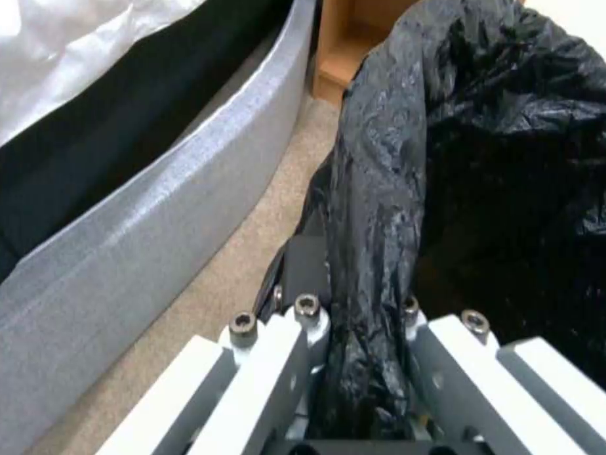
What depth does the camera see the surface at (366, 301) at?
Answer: 9.3 centimeters
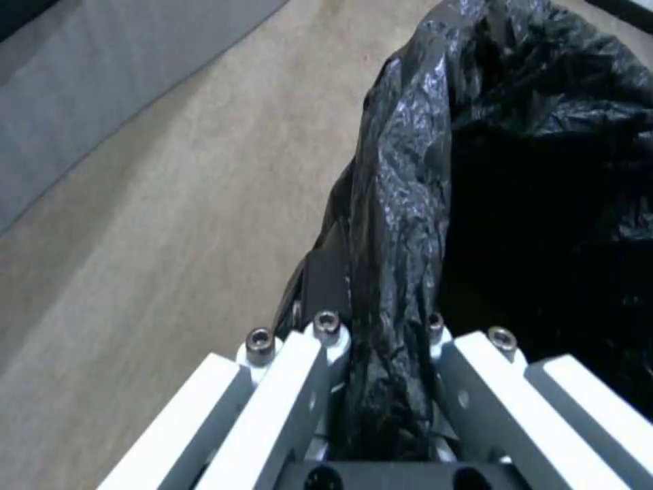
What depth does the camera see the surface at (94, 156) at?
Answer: 50.3 centimeters
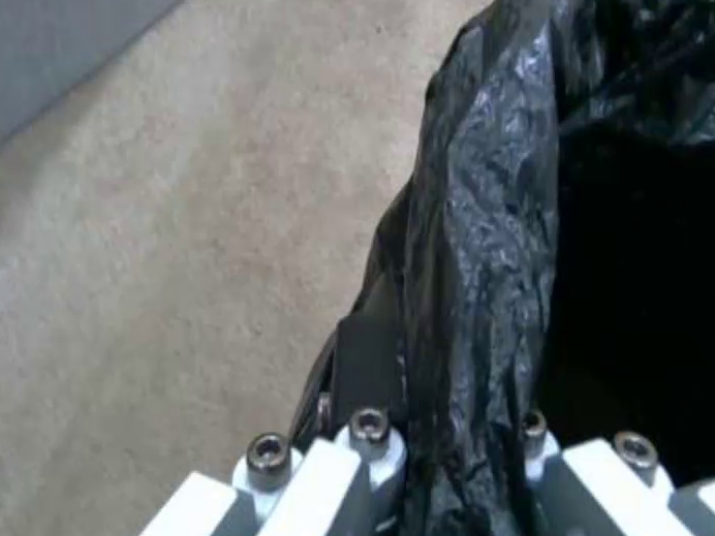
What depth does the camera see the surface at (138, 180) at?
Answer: 53.1 centimeters
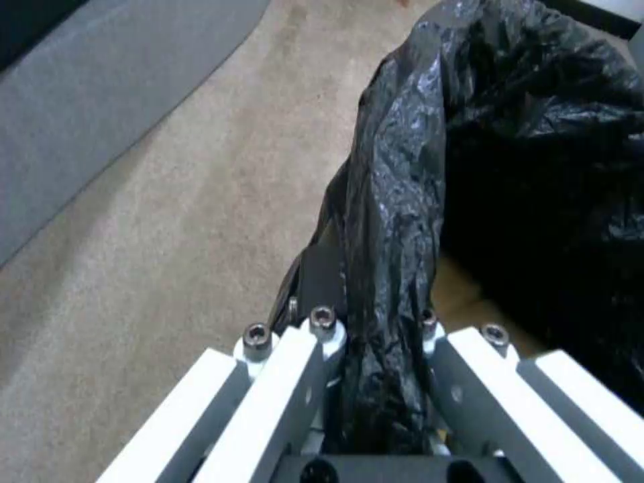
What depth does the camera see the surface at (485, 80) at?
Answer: 16.4 centimeters
